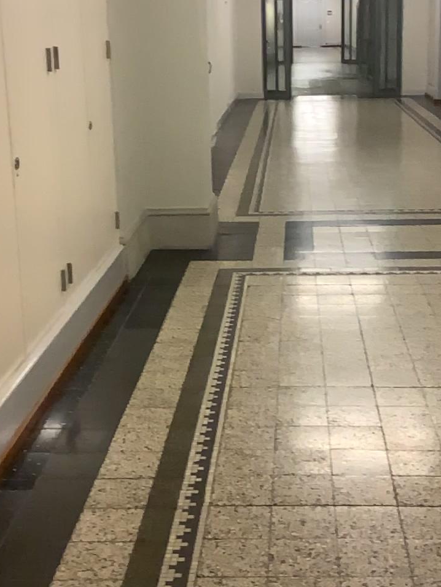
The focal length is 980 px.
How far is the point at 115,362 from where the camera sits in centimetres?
454

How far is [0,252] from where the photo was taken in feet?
11.9

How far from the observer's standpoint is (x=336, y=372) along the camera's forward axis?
430 cm

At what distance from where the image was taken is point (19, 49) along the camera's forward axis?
12.3ft

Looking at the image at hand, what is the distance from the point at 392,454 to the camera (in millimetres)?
3496

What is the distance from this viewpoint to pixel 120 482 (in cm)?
337

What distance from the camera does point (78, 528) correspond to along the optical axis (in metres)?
3.09

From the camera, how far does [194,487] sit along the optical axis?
3.33 metres

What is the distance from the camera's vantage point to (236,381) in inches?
167
